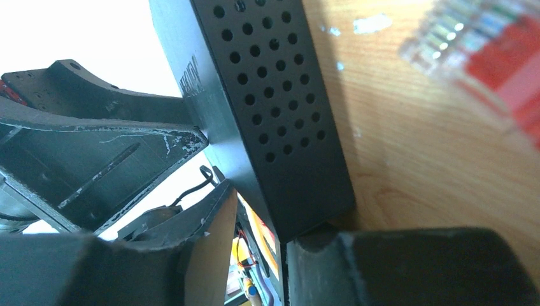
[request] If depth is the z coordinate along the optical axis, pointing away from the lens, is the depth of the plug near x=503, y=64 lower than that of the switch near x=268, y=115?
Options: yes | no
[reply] yes
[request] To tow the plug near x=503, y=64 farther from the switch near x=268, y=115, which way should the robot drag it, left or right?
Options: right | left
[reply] right
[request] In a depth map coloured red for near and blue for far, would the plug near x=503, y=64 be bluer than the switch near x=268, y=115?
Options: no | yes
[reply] no
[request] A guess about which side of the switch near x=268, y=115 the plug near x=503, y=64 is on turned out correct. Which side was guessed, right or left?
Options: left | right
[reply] right
